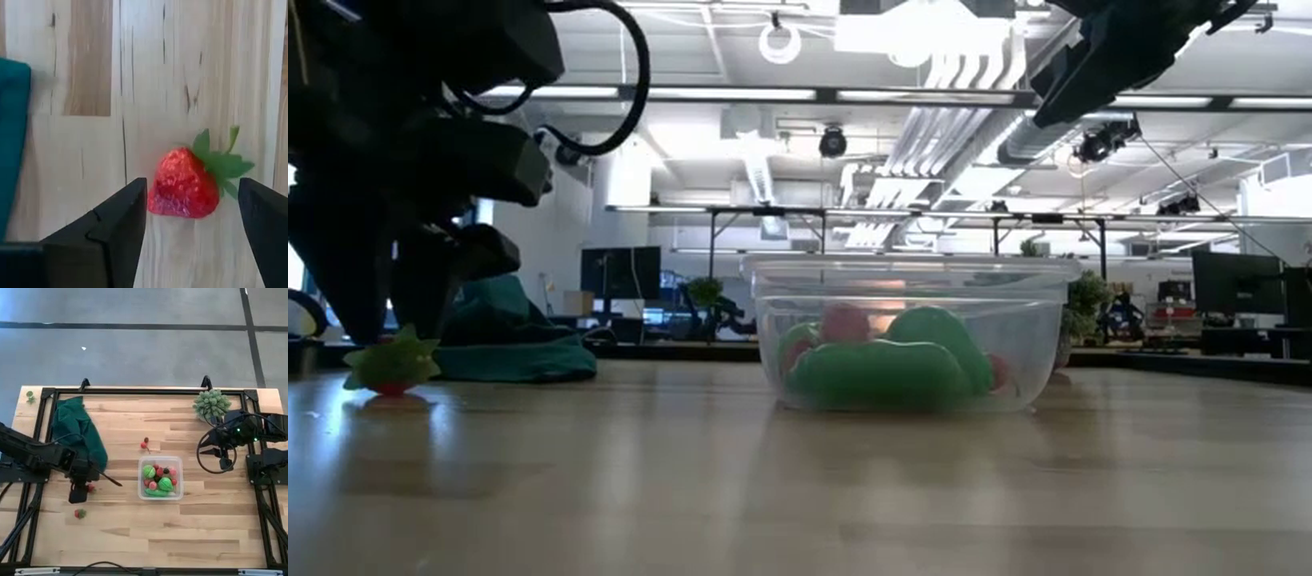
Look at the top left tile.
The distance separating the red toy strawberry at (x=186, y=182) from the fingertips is 0.7 cm.
